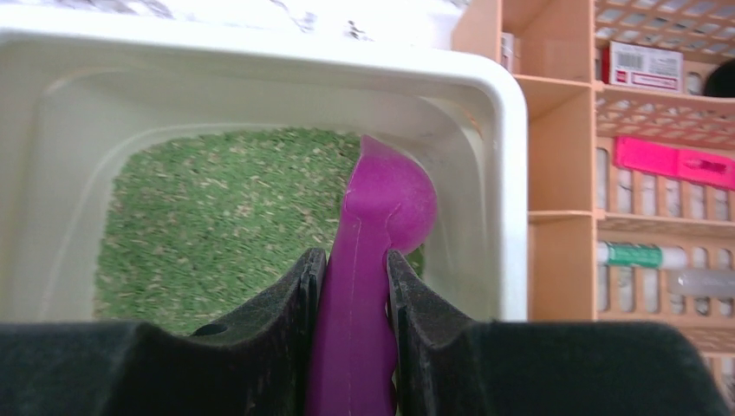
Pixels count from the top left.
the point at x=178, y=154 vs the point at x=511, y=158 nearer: The point at x=511, y=158
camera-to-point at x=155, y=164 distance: 26.6 centimeters
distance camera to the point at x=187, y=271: 25.9 centimeters
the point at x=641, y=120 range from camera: 28.2 centimeters
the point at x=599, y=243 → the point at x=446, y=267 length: 12.8 centimeters
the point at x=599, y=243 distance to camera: 29.3 centimeters
